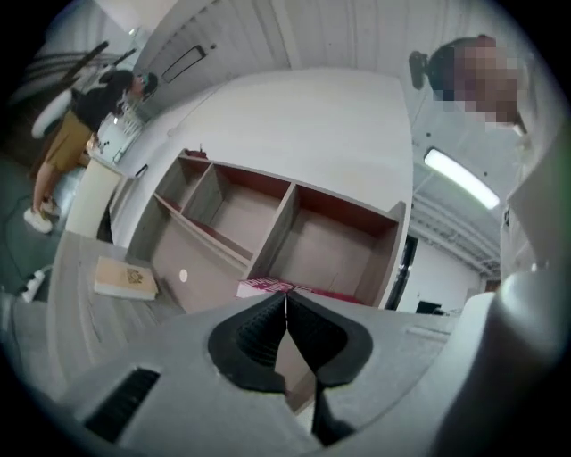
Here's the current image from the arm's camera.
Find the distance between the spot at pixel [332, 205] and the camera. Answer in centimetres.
About 32.3 centimetres.

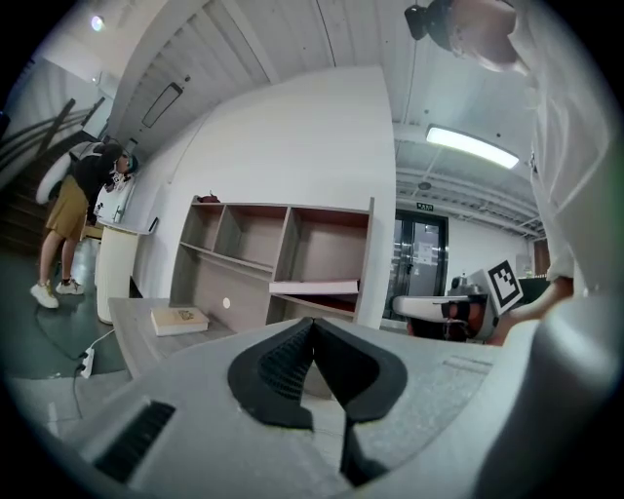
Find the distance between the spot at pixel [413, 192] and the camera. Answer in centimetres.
About 245.9 centimetres.

